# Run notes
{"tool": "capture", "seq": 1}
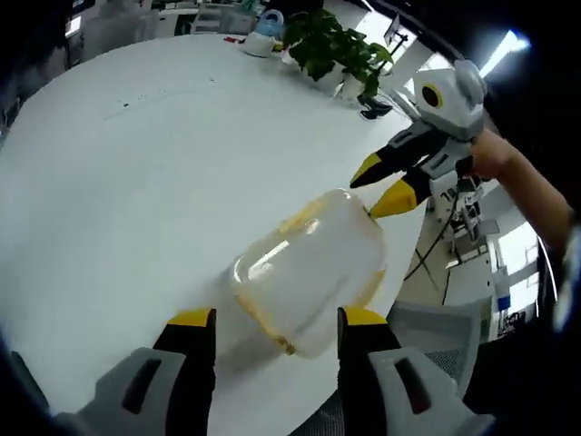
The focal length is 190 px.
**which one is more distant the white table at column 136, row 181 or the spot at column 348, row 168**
The spot at column 348, row 168.

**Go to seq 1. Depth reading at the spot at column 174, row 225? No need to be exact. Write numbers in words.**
Nineteen centimetres.

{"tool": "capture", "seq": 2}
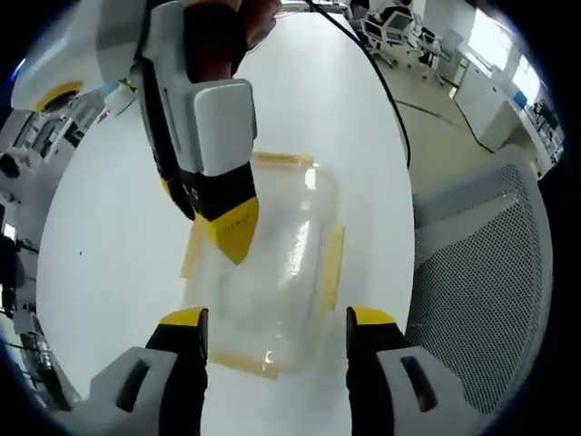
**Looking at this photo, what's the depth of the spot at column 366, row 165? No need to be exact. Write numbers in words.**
Twenty-four centimetres.

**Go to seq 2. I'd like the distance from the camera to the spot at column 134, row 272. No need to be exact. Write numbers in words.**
Twenty-one centimetres.

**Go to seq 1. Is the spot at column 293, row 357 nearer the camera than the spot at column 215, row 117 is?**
Yes.

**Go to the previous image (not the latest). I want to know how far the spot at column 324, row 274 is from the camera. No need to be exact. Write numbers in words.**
Twenty-five centimetres.

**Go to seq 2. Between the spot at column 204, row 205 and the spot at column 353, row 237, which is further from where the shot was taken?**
The spot at column 353, row 237.

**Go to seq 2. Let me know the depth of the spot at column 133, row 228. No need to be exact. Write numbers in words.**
Twenty-four centimetres.

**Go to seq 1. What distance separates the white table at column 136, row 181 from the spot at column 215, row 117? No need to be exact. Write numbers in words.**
Eighteen centimetres.

